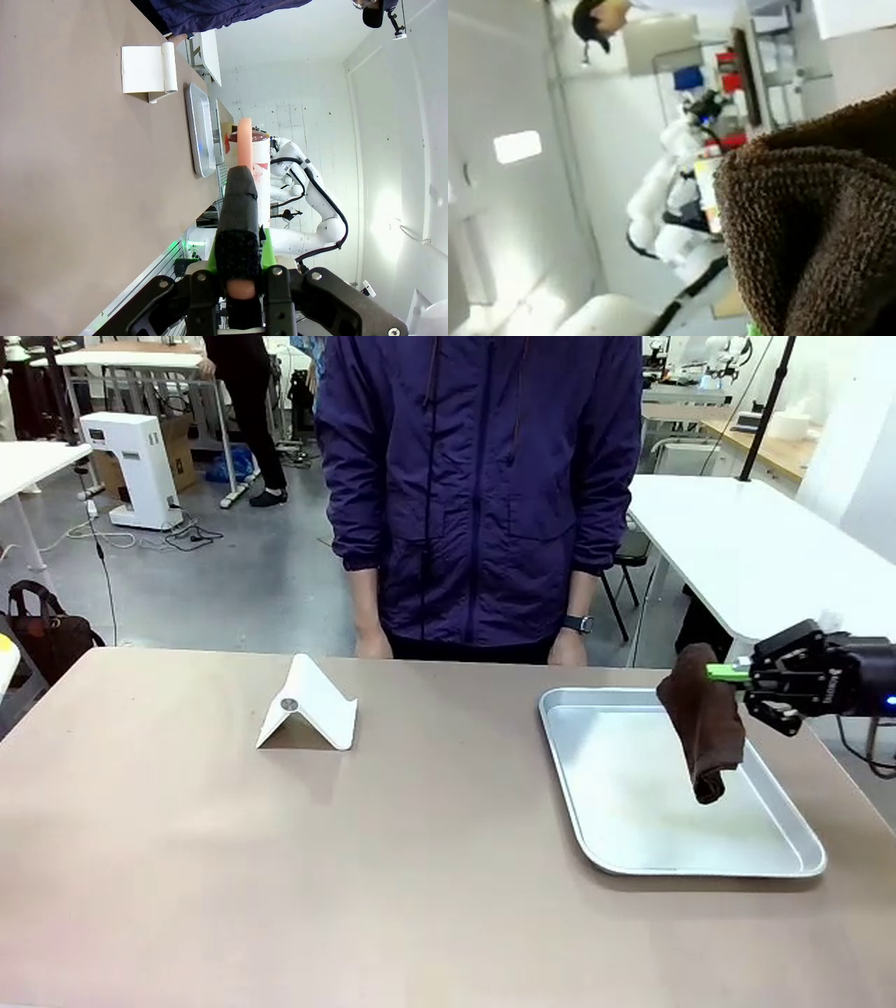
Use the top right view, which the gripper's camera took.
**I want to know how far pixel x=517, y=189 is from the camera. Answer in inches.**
approximately 174.4 inches

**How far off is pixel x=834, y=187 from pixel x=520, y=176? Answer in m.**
approximately 4.550 meters

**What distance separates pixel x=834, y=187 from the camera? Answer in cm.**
approximately 12.0 centimeters

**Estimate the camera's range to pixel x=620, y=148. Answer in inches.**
approximately 226.9 inches

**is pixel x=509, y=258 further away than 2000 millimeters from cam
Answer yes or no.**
yes

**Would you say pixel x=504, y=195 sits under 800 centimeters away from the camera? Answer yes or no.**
yes

